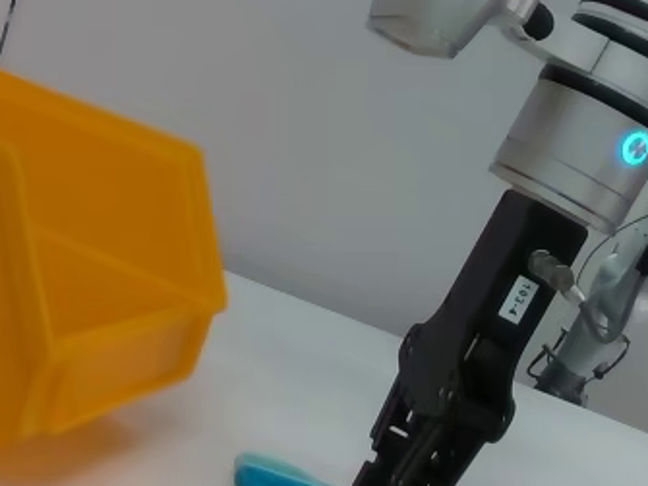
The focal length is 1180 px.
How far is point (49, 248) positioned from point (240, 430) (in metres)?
0.121

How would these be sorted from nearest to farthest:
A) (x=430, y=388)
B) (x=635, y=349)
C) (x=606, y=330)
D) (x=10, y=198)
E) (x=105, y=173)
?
(x=10, y=198) → (x=430, y=388) → (x=105, y=173) → (x=606, y=330) → (x=635, y=349)

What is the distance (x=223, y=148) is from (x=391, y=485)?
17.03 inches

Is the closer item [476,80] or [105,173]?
[105,173]

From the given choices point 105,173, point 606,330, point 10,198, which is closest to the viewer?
point 10,198

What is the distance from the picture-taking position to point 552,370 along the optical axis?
2020 millimetres

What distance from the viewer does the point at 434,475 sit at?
46.6cm

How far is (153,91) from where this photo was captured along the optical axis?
85.7 cm

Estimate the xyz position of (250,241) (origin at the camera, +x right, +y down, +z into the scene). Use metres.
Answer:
(-0.054, -0.001, 0.860)

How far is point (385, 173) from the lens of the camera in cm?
83.9

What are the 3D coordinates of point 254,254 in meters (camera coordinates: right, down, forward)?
(-0.051, 0.008, 0.861)

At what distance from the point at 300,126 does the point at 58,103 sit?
1.081 ft

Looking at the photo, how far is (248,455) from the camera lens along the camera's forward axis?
51.7 cm

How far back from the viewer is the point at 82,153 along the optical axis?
20.75 inches

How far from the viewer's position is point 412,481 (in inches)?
18.31

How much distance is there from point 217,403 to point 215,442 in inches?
1.83

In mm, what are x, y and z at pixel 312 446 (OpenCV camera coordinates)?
(-5, 95, 559)

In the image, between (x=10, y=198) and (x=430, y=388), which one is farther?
(x=430, y=388)

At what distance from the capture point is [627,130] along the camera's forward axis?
432 mm

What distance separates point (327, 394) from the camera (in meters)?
0.636

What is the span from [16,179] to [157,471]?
0.149 meters

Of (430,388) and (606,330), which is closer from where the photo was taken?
(430,388)

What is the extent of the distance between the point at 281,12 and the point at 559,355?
1.294 metres
